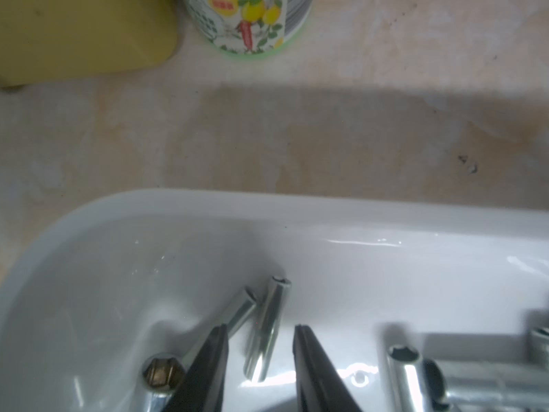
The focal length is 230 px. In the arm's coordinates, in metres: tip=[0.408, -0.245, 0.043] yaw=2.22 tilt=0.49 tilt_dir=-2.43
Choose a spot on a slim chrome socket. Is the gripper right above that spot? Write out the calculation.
Slim chrome socket: pixel (275, 303)
Where the gripper would land: (267, 318)
Error right in the picture ≈ 0.003 m
Error up in the picture ≈ 0.008 m
Picture right, in the arm's axes = (cos(yaw), sin(yaw)) = (cos(2.22), sin(2.22)) = (-0.605, 0.797)
Picture up, in the arm's axes = (-sin(yaw), cos(yaw)) = (-0.797, -0.605)
Move = error right * picture right + error up * picture up = 0.003 * (-0.605, 0.797) + 0.008 * (-0.797, -0.605) = (-0.008, -0.002) m
New position = tip + move = (0.408, -0.245) + (-0.008, -0.002) = (0.400, -0.247) m
Distance to move = sqrt((-0.008)^2 + (-0.002)^2) = 0.008 m
Lined up (within 0.02 m)? 0.008 < 0.02, so yes
